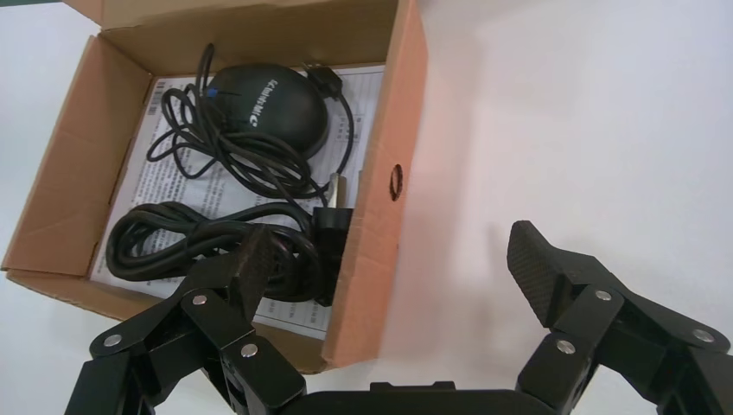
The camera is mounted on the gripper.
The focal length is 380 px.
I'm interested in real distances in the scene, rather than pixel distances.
how far is it point 315,209 to point 602,314
Roughly is fine.
roughly 137 millimetres
How far back from the lens is point 253,98? Roughly is fine.
roughly 217 millimetres
Q: distance between point 422,275 and point 252,92? Roughly is fine.
roughly 142 millimetres
Please compute the straight-line distance between point 72,328 and point 253,98. Roughly is fine.
roughly 231 millimetres
Which is closest to the camera between point 72,328 and point 315,209?
point 315,209
Tell me the distance from the camera to point 422,275. Roughly is fine.
roughly 201 millimetres
Which one's nearer, point 602,314 or point 252,92?
point 602,314
Please tell me the depth of point 180,271 as seen from the camera. Roughly is fine.
roughly 229 millimetres
